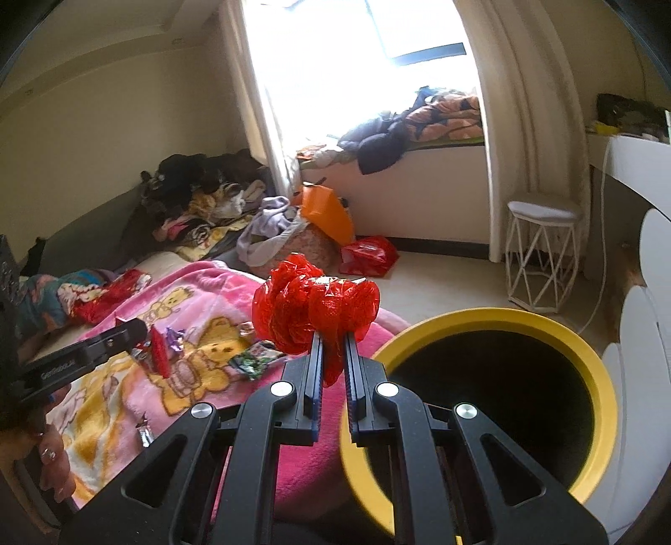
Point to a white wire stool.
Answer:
[541, 252]

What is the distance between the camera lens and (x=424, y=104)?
3.791 feet

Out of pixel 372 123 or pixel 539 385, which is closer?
pixel 539 385

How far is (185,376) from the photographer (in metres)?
0.332

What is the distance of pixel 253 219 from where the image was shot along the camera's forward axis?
160.6 centimetres

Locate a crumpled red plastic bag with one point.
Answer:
(315, 304)

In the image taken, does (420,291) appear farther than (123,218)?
No

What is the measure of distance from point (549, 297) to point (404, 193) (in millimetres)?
1005

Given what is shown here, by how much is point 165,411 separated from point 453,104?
155.7cm

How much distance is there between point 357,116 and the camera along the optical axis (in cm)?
187.1

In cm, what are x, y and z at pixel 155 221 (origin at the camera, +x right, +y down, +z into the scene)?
(-127.9, -38.6, 149.3)

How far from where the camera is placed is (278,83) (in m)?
1.632

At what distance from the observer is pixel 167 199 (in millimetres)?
1492

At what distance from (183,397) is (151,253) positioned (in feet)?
6.375

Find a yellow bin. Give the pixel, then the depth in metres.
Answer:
[499,319], 0.259 metres

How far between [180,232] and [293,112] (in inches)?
52.35

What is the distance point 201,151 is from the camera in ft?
7.270

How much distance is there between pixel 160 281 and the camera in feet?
2.550

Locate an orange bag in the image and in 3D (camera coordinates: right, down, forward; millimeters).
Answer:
(327, 212), at (-40, -386, 1555)

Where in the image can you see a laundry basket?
[294, 247]

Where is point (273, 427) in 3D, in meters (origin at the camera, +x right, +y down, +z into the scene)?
(-0.018, 0.044, 0.064)

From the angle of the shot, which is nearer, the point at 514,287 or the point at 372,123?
the point at 514,287
